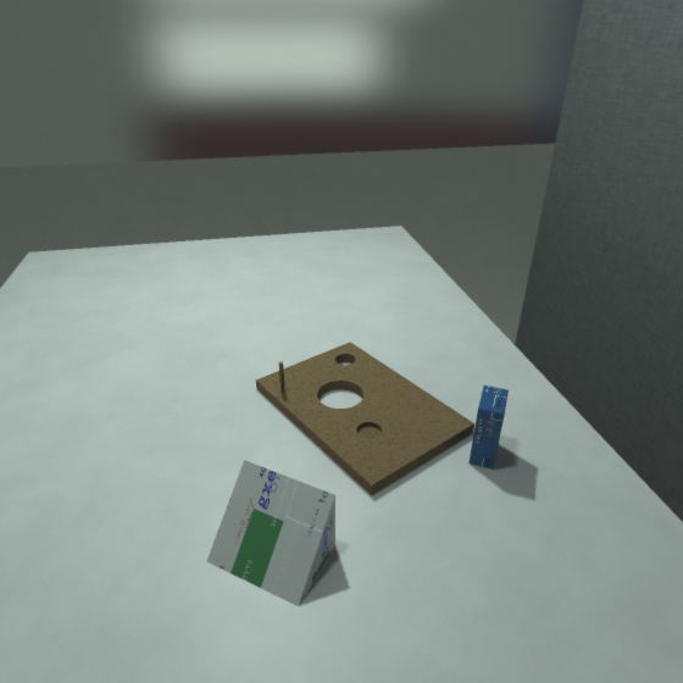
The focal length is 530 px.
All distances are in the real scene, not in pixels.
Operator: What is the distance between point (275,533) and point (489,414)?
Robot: Roughly 19.2 cm.
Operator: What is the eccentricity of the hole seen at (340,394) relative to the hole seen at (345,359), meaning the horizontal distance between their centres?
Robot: Roughly 6.4 cm.
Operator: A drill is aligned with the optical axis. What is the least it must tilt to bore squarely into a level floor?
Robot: Roughly 59°.
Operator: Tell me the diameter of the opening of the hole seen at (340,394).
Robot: Roughly 4.7 cm.
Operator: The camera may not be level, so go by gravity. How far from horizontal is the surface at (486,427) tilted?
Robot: Roughly 90°.
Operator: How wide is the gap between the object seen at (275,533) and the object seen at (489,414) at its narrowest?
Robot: Roughly 14.2 cm.
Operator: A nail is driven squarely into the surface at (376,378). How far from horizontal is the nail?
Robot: Roughly 90°.
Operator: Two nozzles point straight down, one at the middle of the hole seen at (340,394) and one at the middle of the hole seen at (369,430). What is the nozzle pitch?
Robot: Roughly 6.0 cm.
